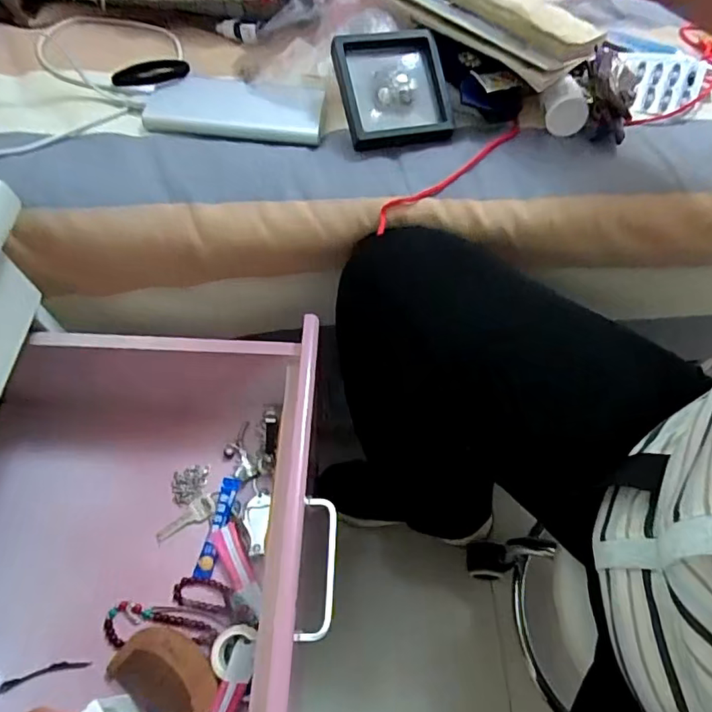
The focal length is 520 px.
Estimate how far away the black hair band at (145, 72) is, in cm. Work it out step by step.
Opposite edges: (111, 79), (189, 68)
True size ≈ 7.2 cm
Size in the image = √((189 - 111)² + (79 - 68)²) = 79 px
Distance = focal length · true size / size in the image = 520 · 7.2 / 79 = 47.4 cm
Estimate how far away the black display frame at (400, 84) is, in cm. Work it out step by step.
Opposite edges: (378, 33), (402, 147)
True size ≈ 10.0 cm
Size in the image = √((402 - 378)² + (147 - 33)²) = 116 px
Distance = focal length · true size / size in the image = 520 · 10.0 / 116 = 44.8 cm
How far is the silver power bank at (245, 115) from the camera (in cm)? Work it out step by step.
Opposite edges: (146, 100), (323, 119)
True size ≈ 15.6 cm
Size in the image = √((323 - 146)² + (119 - 100)²) = 178 px
Distance = focal length · true size / size in the image = 520 · 15.6 / 178 = 45.6 cm
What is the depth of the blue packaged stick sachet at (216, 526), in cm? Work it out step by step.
Opposite edges: (234, 475), (201, 580)
True size ≈ 9.4 cm
Size in the image = √((234 - 201)² + (580 - 475)²) = 110 px
Distance = focal length · true size / size in the image = 520 · 9.4 / 110 = 44.4 cm
